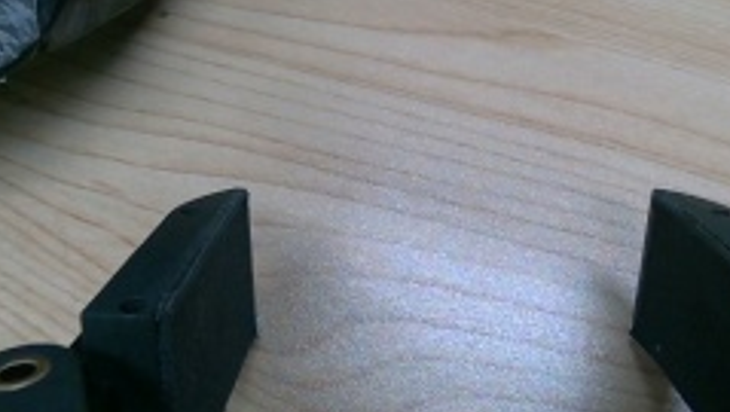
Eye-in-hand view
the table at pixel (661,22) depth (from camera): 6 inches
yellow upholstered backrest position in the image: yellow upholstered backrest not visible
